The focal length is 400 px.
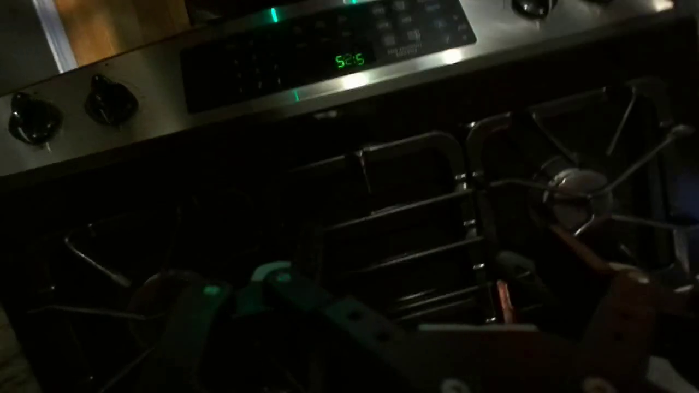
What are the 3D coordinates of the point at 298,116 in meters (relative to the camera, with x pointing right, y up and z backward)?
(-0.055, 0.084, -0.411)

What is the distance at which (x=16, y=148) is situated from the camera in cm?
40.4

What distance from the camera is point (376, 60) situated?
421 mm

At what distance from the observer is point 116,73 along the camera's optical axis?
430mm

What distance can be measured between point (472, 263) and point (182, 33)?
15.96 inches

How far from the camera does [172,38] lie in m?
0.443

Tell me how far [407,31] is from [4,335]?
0.542 metres

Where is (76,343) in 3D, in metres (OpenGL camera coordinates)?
(-0.280, -0.147, -0.408)

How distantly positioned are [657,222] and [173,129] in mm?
511

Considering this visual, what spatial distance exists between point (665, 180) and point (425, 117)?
0.877ft

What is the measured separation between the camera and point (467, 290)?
42.4cm

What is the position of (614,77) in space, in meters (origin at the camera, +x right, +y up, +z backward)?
(0.279, 0.129, -0.427)

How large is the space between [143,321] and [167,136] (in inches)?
7.14

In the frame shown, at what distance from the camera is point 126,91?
41.5 centimetres

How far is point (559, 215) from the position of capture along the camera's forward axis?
0.419 meters

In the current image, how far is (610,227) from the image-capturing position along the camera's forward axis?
429 millimetres

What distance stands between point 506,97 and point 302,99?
213 mm

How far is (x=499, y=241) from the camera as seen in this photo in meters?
0.435
